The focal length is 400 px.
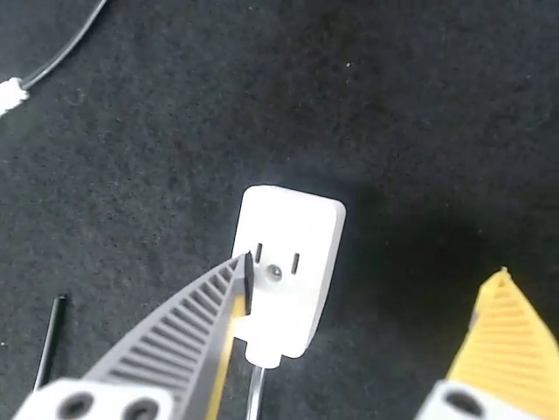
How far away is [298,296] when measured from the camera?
122mm

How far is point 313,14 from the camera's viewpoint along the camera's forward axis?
5.35 inches

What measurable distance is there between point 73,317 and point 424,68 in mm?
163

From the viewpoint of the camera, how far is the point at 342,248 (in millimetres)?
137

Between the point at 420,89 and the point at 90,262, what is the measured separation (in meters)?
0.140

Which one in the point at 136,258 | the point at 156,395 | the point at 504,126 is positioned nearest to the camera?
the point at 156,395

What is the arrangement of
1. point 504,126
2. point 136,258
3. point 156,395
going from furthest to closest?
1. point 136,258
2. point 504,126
3. point 156,395

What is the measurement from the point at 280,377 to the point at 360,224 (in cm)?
6.2

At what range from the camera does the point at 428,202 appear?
0.129 m

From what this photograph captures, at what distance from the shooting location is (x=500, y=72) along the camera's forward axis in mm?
123

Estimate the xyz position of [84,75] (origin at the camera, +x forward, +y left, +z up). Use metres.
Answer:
(0.159, 0.074, 0.051)

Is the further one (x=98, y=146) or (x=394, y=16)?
(x=98, y=146)

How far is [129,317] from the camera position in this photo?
158mm

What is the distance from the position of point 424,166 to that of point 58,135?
142 mm

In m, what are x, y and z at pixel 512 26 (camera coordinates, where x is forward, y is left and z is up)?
(0.121, -0.074, 0.054)

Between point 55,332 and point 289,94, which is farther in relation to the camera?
point 55,332

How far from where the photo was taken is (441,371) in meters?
0.131

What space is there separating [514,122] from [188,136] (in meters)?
0.109

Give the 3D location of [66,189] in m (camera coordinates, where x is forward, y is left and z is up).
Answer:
(0.163, 0.083, 0.006)

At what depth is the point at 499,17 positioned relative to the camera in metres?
0.122

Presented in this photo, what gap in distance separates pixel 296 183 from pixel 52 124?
0.104m

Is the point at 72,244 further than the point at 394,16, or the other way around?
the point at 72,244

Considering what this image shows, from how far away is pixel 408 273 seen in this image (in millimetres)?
132
